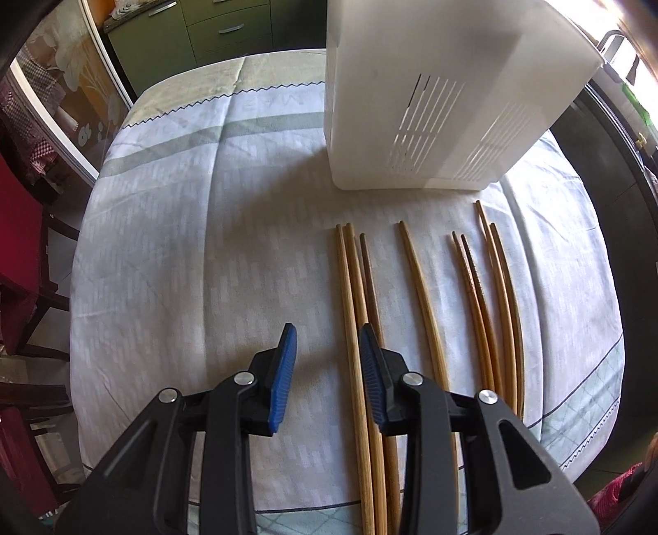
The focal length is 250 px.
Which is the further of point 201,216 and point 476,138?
point 201,216

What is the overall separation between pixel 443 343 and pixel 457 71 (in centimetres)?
14.7

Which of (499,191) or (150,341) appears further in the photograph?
(499,191)

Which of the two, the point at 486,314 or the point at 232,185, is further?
the point at 232,185

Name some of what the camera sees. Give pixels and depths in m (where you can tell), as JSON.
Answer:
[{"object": "white slotted utensil holder", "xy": [436, 107], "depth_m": 0.094}, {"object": "cloth-covered table", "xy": [205, 230], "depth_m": 0.154}, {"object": "red chair", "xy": [20, 255]}]

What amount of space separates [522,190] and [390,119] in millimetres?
178

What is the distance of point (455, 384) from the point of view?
0.435ft

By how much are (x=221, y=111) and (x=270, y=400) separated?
0.240 metres

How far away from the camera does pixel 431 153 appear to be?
129mm

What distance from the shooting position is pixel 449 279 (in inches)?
6.00

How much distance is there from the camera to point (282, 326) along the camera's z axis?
139 millimetres

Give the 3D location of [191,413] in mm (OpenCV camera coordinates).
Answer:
(-45, 47, 64)

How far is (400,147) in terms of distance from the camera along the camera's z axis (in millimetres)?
125

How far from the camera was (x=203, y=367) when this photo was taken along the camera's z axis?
13.0 centimetres

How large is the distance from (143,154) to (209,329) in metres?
0.181

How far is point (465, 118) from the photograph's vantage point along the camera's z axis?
0.324ft

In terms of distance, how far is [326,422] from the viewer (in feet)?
0.409

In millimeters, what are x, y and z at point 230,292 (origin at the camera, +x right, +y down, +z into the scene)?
(-58, 14, 144)
